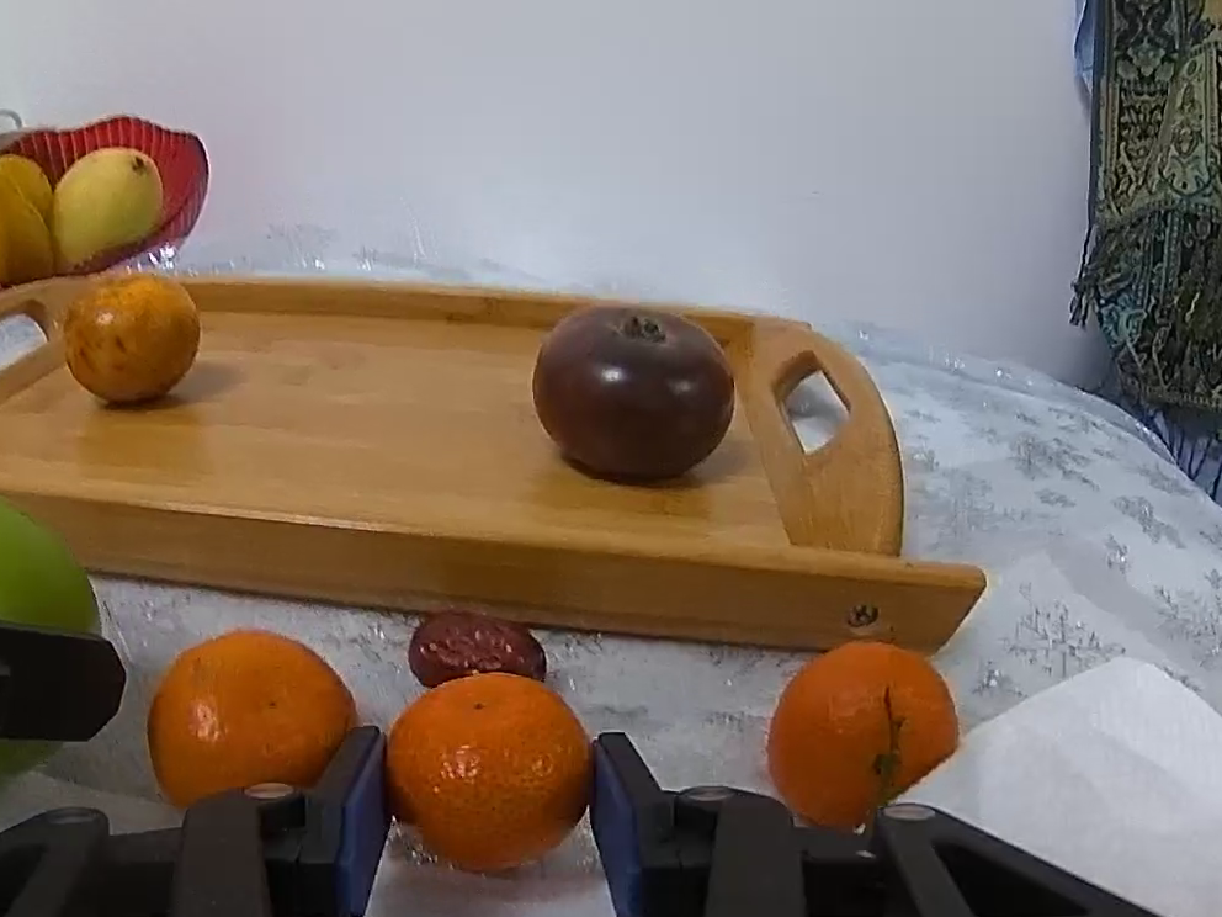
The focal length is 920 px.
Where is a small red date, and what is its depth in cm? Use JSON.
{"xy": [478, 648], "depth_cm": 19.9}
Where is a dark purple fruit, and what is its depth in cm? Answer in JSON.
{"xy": [635, 392], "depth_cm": 27.0}
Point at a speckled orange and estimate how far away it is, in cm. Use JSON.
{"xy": [129, 337], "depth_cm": 30.8}
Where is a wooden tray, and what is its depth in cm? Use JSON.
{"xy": [380, 581], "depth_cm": 22.7}
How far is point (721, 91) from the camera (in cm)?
65.3
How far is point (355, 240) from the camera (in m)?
0.762
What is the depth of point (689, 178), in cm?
68.9
